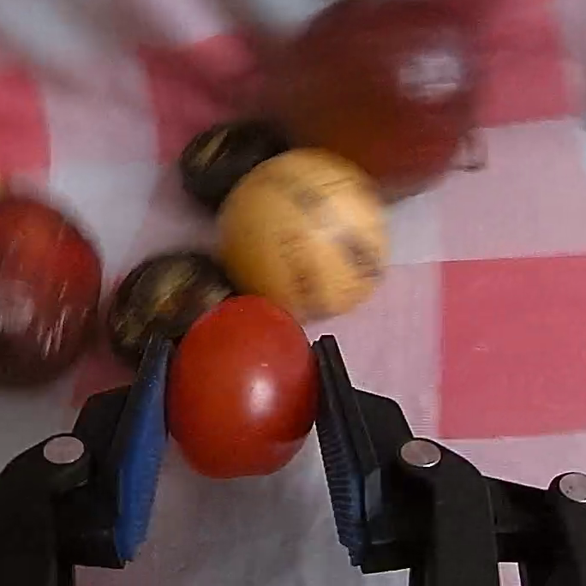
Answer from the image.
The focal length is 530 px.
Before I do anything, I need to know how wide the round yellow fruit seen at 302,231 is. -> 45 mm or so.
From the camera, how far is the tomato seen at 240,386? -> Maybe 99 mm.
